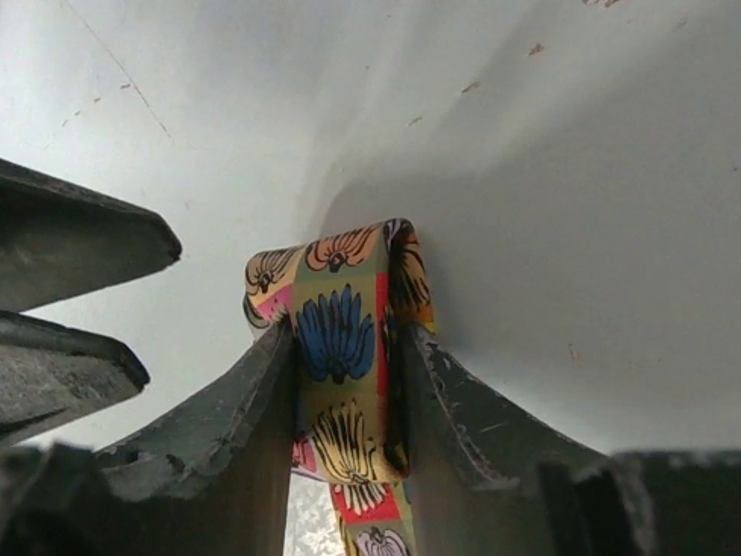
I'd like the distance from the camera to the fabric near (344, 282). Answer in inches. Leave out the unit.

5.3

